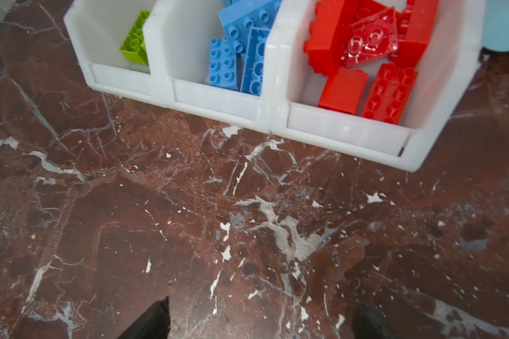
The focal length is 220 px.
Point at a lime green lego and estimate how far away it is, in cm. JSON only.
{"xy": [133, 49], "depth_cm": 28.4}
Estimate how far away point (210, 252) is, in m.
0.212
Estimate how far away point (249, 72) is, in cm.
22.1
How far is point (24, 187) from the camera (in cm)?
28.9
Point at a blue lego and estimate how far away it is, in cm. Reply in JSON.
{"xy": [223, 58], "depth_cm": 24.3}
